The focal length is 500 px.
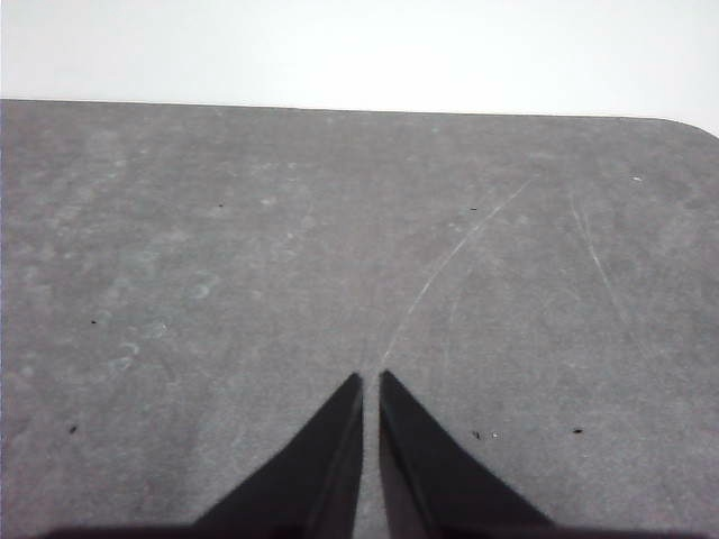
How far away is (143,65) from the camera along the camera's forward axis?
2.092ft

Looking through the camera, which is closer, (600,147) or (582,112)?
(600,147)

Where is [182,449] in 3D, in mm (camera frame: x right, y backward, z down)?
(-87, -238, 85)

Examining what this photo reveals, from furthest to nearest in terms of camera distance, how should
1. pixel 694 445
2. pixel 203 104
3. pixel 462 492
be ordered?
pixel 203 104, pixel 694 445, pixel 462 492

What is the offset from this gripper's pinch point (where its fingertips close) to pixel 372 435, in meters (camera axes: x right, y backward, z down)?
(0.001, -0.128, 0.053)

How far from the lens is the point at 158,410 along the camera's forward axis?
256 millimetres

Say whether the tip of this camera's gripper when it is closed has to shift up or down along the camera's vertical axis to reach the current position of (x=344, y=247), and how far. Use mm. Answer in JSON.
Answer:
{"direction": "up", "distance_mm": 46}

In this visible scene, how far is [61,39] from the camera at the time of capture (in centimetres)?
61.5

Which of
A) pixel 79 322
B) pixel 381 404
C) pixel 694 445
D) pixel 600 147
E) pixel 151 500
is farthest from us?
pixel 600 147

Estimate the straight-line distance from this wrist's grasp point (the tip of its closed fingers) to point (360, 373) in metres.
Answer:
0.165

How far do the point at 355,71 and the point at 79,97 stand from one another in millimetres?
357

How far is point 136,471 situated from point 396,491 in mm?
178

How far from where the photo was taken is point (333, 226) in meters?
0.423

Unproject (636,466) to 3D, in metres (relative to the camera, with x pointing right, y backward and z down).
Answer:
(0.129, -0.245, 0.096)

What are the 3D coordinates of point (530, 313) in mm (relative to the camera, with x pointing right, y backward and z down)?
(108, -339, 31)

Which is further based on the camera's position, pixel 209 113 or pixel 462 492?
pixel 209 113

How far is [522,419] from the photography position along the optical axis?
26.4 centimetres

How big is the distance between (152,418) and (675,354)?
303mm

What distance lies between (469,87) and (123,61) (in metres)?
0.440

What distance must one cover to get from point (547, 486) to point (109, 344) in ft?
0.805

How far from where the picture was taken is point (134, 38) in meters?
0.619

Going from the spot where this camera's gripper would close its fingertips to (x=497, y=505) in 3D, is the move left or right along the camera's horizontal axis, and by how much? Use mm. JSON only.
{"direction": "right", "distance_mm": 17}

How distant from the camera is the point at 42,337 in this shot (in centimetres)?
29.4

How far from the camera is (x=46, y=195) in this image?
17.18 inches

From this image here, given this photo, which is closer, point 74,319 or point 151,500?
point 151,500

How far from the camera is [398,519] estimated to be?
0.313 feet

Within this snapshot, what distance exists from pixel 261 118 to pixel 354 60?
140 mm
